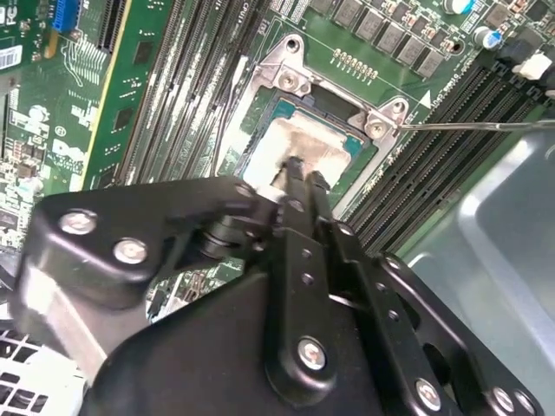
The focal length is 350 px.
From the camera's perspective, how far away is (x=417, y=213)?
0.624 feet

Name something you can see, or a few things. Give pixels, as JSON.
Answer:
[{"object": "thin locking lever", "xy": [478, 126]}]

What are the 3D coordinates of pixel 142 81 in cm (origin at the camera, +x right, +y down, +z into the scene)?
(-5.6, -5.3, 14.4)

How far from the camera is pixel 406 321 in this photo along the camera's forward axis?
0.086 meters

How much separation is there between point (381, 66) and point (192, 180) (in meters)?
0.099

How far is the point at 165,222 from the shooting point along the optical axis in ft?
0.267

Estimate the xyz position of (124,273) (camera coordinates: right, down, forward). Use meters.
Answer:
(-0.028, 0.012, 0.063)

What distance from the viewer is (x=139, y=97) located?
0.149 m

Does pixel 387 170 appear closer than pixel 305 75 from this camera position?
No

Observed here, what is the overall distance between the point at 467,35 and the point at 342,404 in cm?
14.9

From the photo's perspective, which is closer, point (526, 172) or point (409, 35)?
point (409, 35)

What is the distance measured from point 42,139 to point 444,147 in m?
0.200

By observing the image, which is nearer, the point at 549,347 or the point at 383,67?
the point at 549,347

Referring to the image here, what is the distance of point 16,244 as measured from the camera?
21.2 centimetres

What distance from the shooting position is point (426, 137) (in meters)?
0.163

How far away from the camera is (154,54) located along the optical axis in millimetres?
141

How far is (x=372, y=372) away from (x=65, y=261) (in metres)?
0.066

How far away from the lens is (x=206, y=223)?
0.099m
